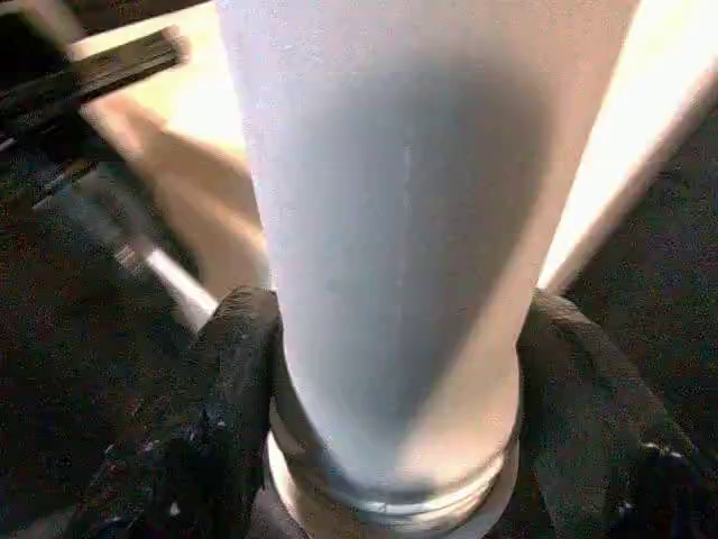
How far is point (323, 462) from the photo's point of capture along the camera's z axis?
0.083 metres

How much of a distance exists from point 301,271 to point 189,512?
3.7 centimetres

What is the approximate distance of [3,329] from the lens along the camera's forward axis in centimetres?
17.8

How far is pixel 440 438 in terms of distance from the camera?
0.248ft

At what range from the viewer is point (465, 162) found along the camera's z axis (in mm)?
46

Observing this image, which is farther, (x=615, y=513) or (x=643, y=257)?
(x=643, y=257)

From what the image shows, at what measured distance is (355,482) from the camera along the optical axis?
8.2 cm

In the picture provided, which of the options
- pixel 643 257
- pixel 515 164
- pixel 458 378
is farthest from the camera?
pixel 643 257

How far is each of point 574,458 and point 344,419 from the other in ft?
0.131

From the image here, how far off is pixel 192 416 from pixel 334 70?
51mm

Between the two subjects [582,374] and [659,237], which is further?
[659,237]

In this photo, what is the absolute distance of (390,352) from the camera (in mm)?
63

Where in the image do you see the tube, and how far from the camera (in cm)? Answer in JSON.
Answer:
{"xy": [393, 226], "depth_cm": 5.1}

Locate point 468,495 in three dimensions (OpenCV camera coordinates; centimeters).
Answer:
(2.1, 4.2, 8.3)

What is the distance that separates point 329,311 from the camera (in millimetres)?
62

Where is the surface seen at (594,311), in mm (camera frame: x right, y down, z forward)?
(90, 15, 170)

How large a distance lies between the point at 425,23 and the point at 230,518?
2.86 inches

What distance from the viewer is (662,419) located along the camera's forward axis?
0.207 ft
